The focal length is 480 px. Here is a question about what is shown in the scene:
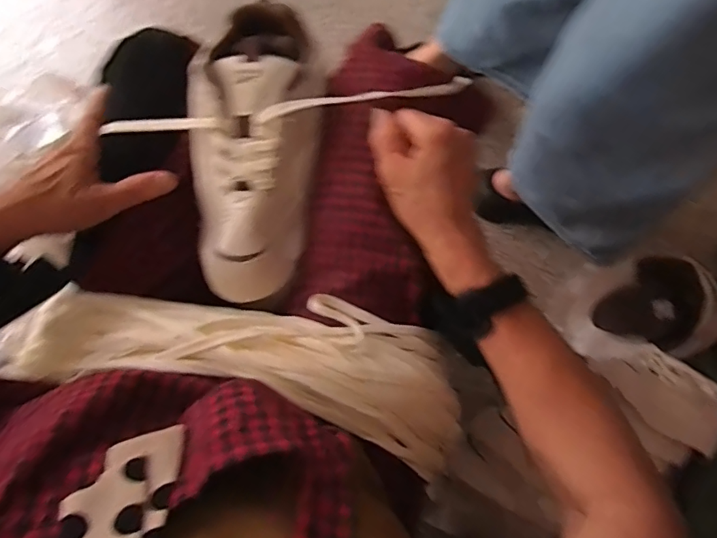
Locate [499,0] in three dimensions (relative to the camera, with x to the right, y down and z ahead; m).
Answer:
(0.178, -0.338, 0.585)

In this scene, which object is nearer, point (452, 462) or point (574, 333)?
point (452, 462)

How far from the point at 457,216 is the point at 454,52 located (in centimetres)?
47.5

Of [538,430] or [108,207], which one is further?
[108,207]

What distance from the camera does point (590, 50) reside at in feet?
1.469

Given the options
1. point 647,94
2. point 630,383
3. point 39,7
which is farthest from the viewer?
point 39,7

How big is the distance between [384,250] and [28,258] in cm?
28.7

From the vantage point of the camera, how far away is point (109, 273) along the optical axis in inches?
16.73

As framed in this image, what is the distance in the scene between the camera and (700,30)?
0.323 meters

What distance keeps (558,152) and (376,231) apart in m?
0.311

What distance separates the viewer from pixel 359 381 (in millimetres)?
358

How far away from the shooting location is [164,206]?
16.96 inches

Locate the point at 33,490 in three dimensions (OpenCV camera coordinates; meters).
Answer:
(-0.155, 0.106, 0.241)

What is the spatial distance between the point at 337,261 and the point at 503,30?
17.16 inches

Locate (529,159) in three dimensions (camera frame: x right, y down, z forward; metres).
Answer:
(0.235, -0.150, 0.638)

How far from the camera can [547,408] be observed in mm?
319

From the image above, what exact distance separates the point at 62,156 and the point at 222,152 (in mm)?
126

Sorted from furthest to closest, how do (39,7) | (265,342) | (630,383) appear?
(39,7), (630,383), (265,342)

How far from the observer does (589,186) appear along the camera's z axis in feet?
1.830

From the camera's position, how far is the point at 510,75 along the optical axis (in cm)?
69.6

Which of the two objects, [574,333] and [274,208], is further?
[574,333]

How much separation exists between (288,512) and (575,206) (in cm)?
52.5

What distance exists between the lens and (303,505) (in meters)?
0.232
